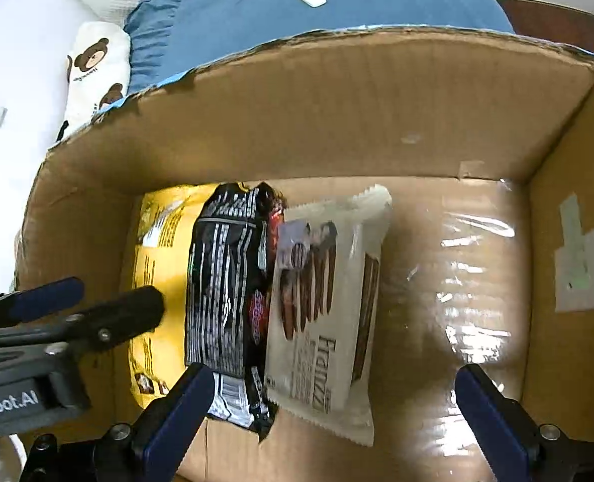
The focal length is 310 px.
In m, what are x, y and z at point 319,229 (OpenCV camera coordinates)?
(0.010, -0.005, 0.136)

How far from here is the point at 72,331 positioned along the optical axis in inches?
3.56

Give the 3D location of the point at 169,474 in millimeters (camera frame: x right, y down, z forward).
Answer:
(-37, 60, 60)

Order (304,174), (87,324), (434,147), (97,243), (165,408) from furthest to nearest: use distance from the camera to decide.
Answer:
(97,243) > (304,174) > (434,147) > (87,324) > (165,408)

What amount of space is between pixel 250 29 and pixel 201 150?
2.687 ft

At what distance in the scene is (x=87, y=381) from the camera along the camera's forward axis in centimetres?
20.6

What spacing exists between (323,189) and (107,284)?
20.3cm

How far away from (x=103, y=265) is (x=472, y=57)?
11.13 inches

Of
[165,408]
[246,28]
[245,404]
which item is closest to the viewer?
[165,408]

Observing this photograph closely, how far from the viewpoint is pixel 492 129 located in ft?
0.326

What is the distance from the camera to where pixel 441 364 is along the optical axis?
0.126 meters

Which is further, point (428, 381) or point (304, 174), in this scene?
point (304, 174)

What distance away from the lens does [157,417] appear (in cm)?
6.8

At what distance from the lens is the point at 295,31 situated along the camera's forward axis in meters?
0.679

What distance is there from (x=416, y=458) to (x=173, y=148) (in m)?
0.204

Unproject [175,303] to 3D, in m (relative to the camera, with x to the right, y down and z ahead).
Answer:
(-0.072, 0.034, 0.170)

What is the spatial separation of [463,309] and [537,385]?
52 mm

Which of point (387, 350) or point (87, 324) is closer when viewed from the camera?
point (87, 324)

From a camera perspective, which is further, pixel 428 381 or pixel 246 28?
pixel 246 28

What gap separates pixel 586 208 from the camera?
0.070 meters

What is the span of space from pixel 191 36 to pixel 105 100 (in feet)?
1.177

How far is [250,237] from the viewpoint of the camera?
15.9 cm

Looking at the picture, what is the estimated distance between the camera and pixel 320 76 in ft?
0.310
